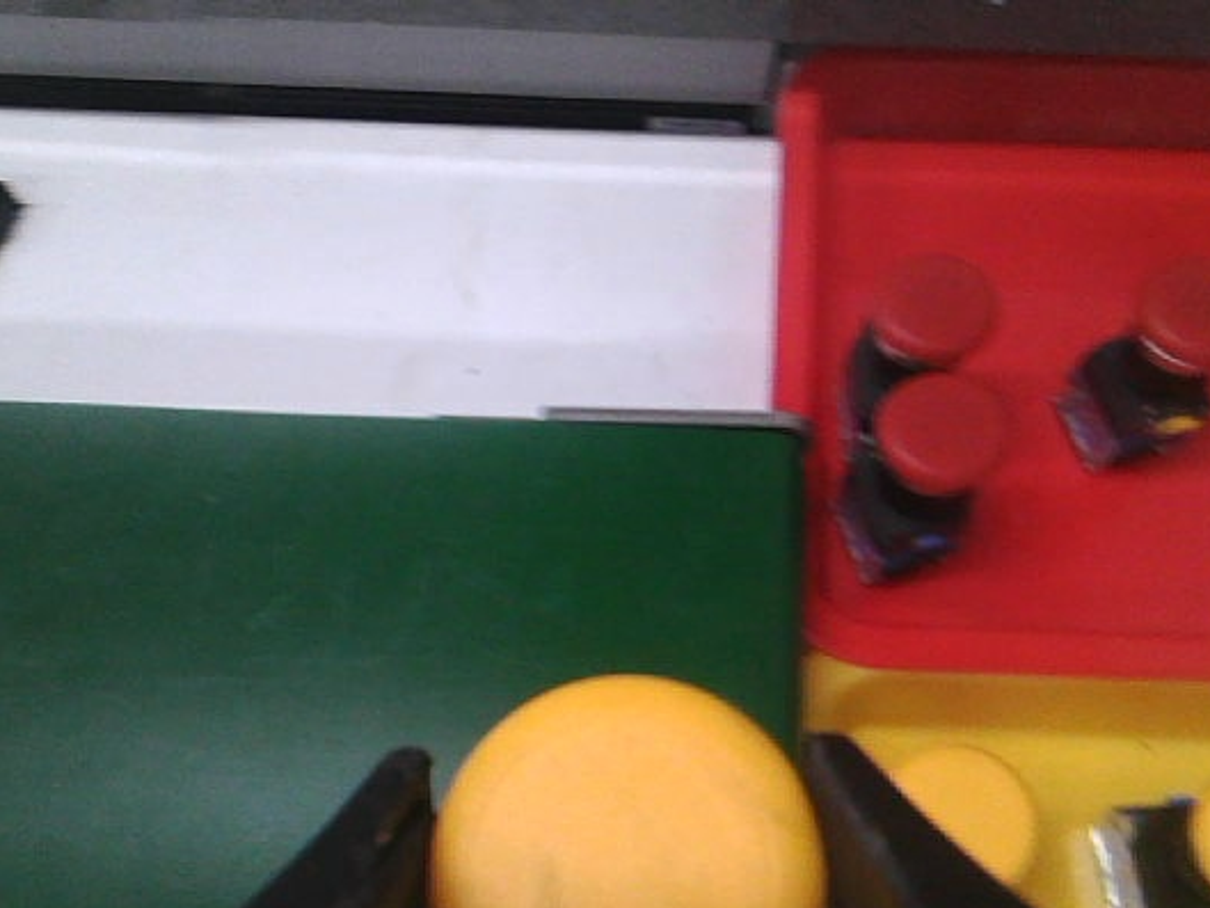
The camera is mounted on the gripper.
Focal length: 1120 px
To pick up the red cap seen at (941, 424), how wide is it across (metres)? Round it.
The red cap seen at (941, 424): about 0.03 m.
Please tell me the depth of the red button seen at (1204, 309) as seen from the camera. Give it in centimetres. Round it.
Approximately 33 cm.
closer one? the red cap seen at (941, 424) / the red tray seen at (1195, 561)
The red cap is closest.
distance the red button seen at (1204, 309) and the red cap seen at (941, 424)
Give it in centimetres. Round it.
About 9 cm.
